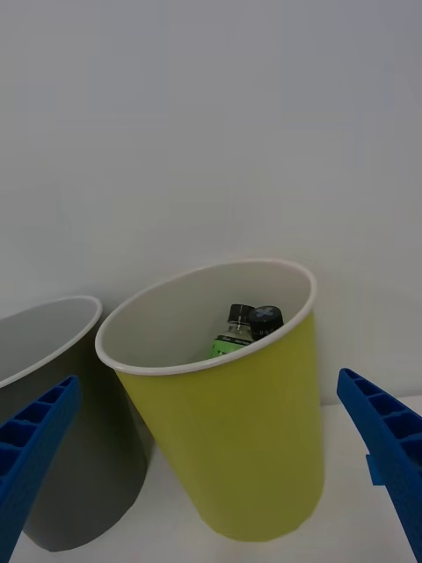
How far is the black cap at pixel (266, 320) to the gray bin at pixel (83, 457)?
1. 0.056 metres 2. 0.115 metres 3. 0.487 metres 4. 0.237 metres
4
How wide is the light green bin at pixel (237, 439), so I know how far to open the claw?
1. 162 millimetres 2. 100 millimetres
1
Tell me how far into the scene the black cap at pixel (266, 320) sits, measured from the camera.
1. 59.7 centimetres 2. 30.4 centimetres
2
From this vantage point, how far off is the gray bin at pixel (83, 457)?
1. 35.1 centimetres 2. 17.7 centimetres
1
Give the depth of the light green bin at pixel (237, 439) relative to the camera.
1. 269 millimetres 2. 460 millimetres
1
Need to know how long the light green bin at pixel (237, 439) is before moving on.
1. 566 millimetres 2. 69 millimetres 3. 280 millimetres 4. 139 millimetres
3
